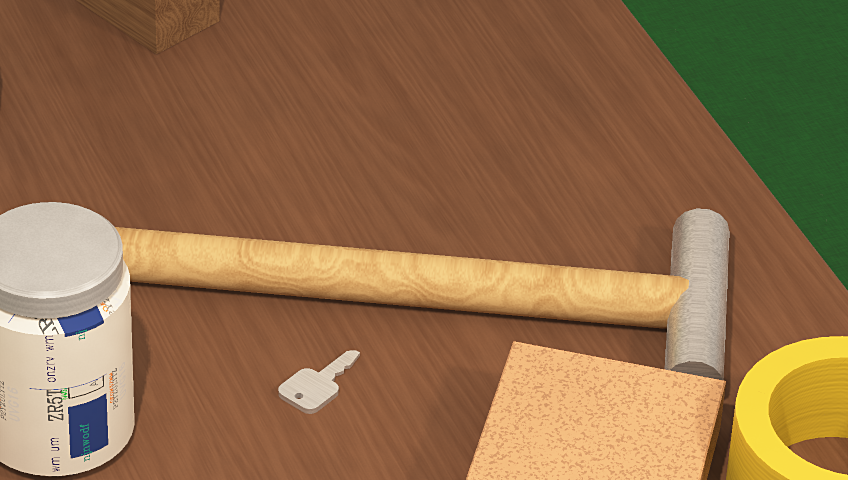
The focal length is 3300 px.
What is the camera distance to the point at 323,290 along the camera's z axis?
5.041ft

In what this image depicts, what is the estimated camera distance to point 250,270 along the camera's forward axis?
1.535 m

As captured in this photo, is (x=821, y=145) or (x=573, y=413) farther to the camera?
(x=821, y=145)

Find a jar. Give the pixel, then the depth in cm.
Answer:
[63, 340], 139.5 cm

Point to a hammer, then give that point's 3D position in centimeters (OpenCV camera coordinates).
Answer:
(469,282), at (2.1, 2.0, 153.0)

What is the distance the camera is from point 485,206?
1.608 metres

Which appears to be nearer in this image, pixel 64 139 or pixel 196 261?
pixel 196 261

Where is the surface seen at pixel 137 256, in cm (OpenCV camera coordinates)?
(-13.4, 0.8, 153.8)

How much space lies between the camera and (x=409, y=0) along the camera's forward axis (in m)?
1.739

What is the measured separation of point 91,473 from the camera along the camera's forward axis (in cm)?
145.5

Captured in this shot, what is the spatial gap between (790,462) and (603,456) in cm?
8.2

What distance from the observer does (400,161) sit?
64.29 inches

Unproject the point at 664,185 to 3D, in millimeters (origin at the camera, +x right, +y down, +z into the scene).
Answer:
(119, -27, 1625)

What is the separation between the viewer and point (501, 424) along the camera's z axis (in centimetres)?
144.4

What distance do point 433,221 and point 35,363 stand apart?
0.266m

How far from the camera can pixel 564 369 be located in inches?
58.00

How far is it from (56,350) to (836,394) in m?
0.349

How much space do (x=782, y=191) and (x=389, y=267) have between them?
1580mm

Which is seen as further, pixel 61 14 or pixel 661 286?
pixel 61 14
